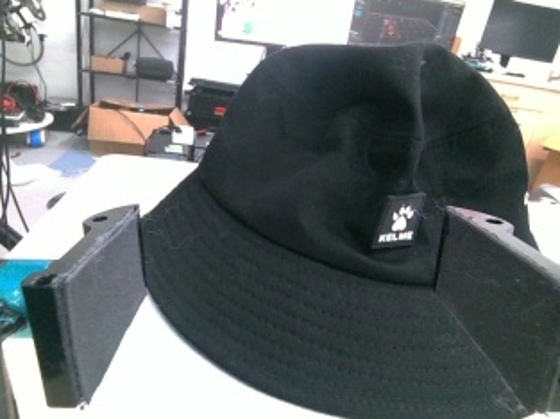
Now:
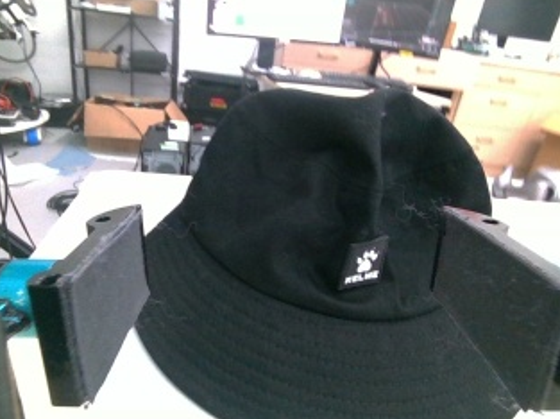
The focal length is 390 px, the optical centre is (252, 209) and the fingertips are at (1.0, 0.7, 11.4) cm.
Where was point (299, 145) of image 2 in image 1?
[329, 100]
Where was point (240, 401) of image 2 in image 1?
[265, 362]
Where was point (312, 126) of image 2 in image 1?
[343, 77]
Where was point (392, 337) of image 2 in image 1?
[429, 303]
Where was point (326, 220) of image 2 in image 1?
[358, 175]
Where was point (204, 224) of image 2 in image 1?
[225, 184]
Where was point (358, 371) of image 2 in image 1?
[394, 335]
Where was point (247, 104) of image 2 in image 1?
[273, 61]
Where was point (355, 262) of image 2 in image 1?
[390, 217]
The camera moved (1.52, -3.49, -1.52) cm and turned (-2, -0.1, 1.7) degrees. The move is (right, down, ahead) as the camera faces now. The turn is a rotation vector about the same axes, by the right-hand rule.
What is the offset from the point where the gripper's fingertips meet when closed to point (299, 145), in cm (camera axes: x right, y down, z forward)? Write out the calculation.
Same point in image 1: (329, 100)
Lens distortion: small
Without the rotation = (329, 100) rotated by (2, 0.1, -1.7) degrees = (327, 83)
Disparity in y = 83 - 145 = -62 px
Pixels from centre = 83 - 209 = -126 px
Depth = (focal length · move down - pixels from centre · move ahead) / disparity = (390 · (-3.49) - (-126) · (-1.52)) / (-62) = (-1361.1 - 191.52) / (-62) = -1552.62 / (-62) = 25.0 cm
Right of the camera = (x - centre x) · depth / focal length = (299 - 252) · 25.0 / 390 = 3.0 cm
Down from the camera = (y - centre y) · depth / focal length = (145 - 209) · 25.0 / 390 = -4.1 cm
From the fingertips = (right, down, depth) - fingertips = (3.0, -4.1, 25.0) - (1.0, 0.7, 11.4) = (2.0, -4.8, 13.6) cm
Is that point where the fingertips would close? no
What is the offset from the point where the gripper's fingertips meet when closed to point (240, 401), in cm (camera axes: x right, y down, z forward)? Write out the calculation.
Same point in image 1: (265, 362)
Lens distortion: small
Without the rotation = (265, 362) rotated by (2, 0.1, -1.7) degrees = (270, 346)
Disparity in y = 346 - 401 = -55 px
Pixels from centre = 346 - 209 = 137 px
Depth = (focal length · move down - pixels from centre · move ahead) / disparity = (390 · (-3.49) - 137 · (-1.52)) / (-55) = (-1361.1 - (-208.24)) / (-55) = -1152.86 / (-55) = 21.0 cm
Right of the camera = (x - centre x) · depth / focal length = (240 - 252) · 21.0 / 390 = -0.6 cm
Down from the camera = (y - centre y) · depth / focal length = (401 - 209) · 21.0 / 390 = 10.3 cm
From the fingertips = (right, down, depth) - fingertips = (-0.6, 10.3, 21.0) - (1.0, 0.7, 11.4) = (-1.6, 9.6, 9.6) cm
Is that point where the fingertips would close? no
